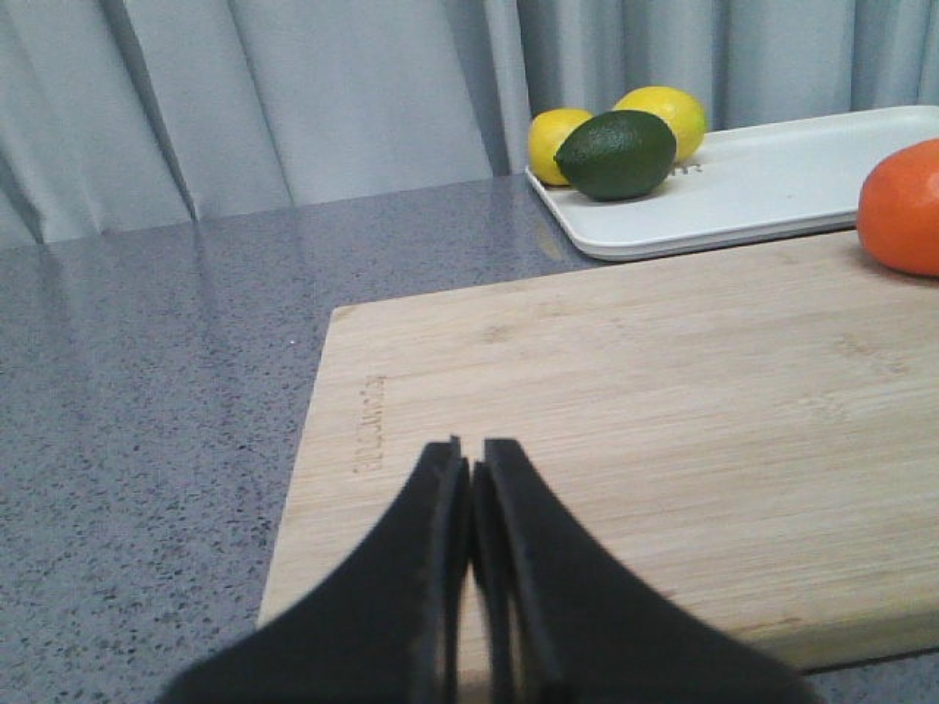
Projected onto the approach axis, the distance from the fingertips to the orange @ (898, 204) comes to 21 centimeters.
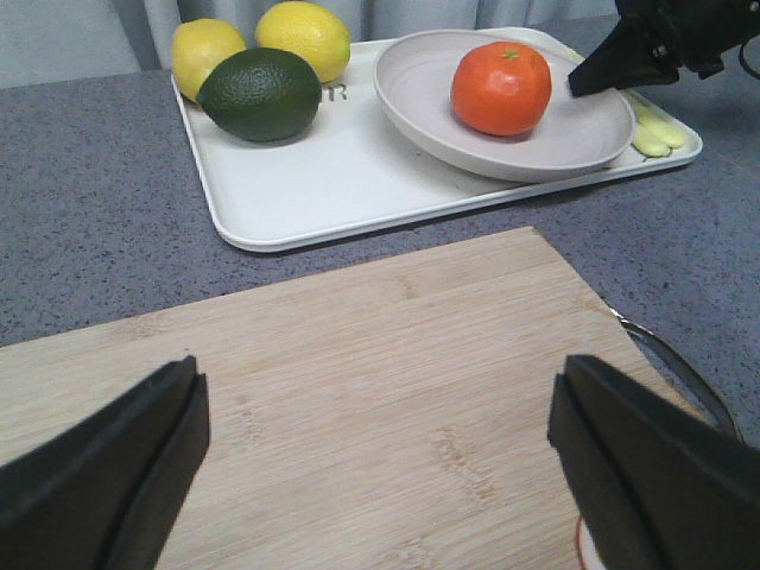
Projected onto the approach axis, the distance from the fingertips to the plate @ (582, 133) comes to 37 centimeters.
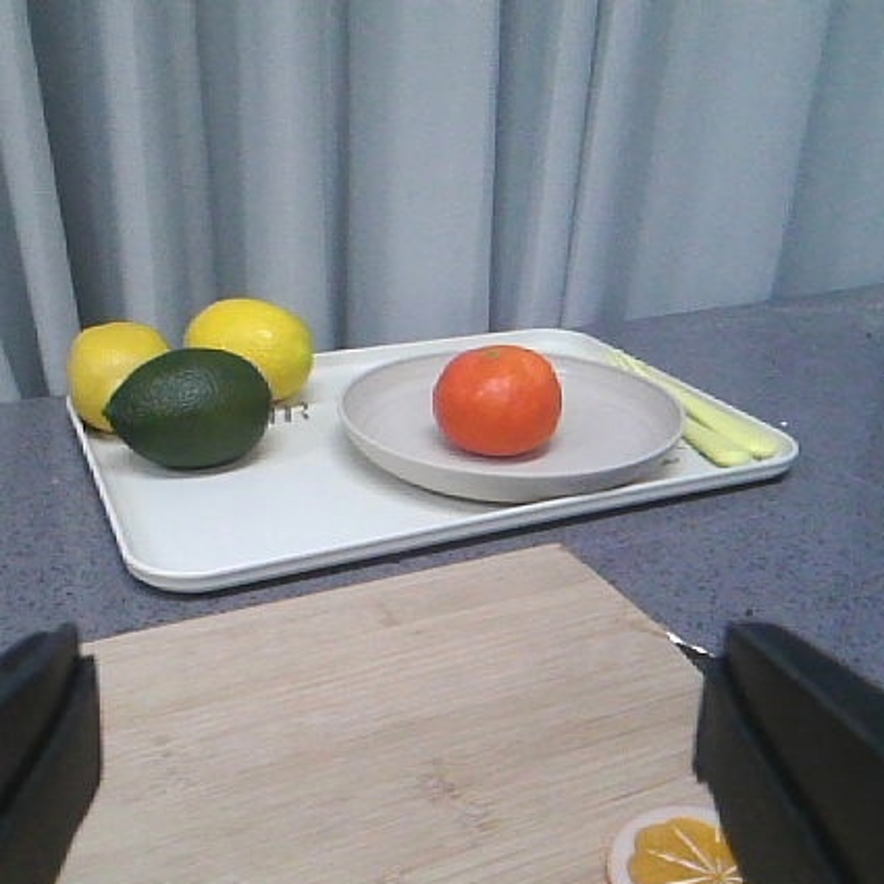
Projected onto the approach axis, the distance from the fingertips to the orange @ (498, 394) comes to 42 centimeters.
